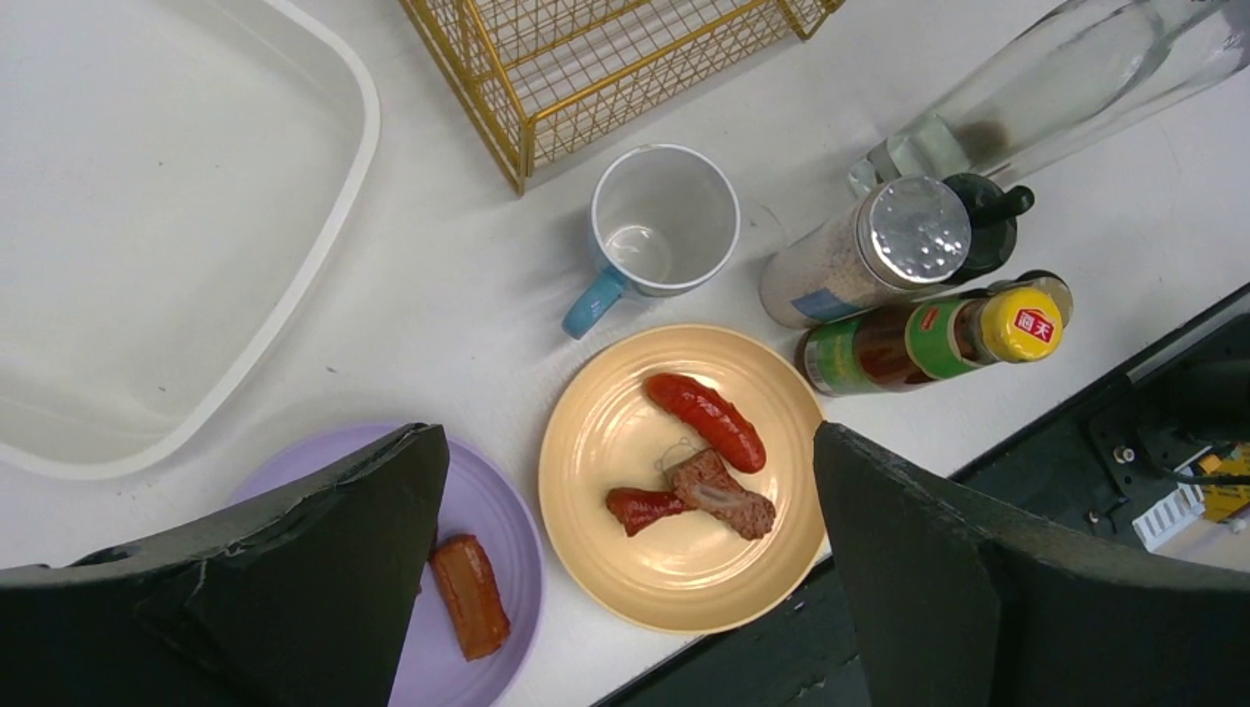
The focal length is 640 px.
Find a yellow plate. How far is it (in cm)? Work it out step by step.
Position in the image: (683, 578)
Endpoints: (681, 326), (681, 632)
Size in the image = 632 - 326 = 306 px
True size: about 19.7 cm
Depth = focal length * true size / size in the image = 640 * 19.7 / 306 = 41.2 cm
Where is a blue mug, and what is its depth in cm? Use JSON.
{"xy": [665, 212], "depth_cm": 41.3}
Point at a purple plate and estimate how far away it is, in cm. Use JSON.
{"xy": [475, 500], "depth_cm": 40.8}
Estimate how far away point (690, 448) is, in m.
0.437
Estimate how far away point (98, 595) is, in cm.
5.5
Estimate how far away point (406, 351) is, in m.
0.418
